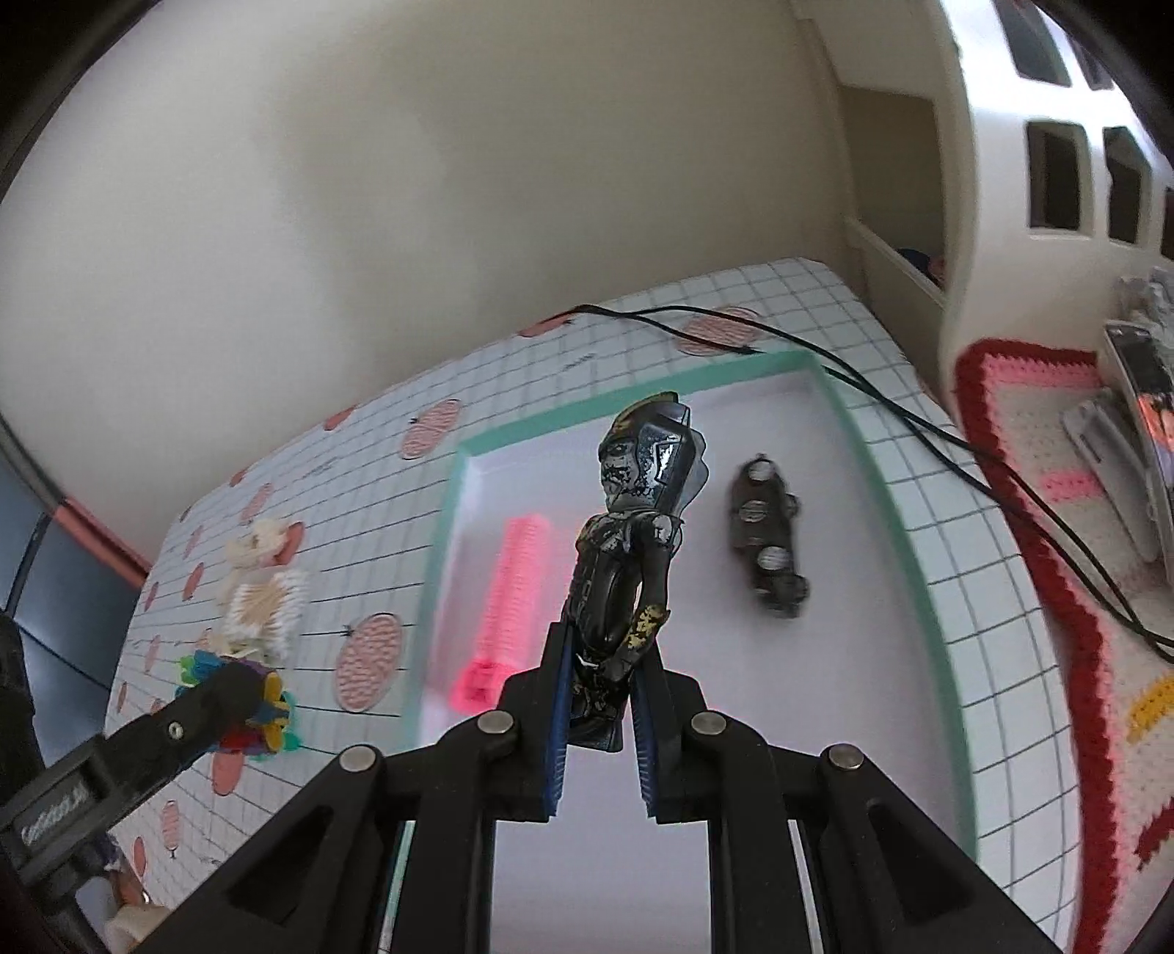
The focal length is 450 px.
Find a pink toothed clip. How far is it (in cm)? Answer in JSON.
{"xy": [507, 621], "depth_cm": 20.2}
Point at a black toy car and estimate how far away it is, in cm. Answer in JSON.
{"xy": [764, 511], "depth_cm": 17.8}
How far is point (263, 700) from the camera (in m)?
0.11
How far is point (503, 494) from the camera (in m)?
0.28
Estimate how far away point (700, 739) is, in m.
0.07
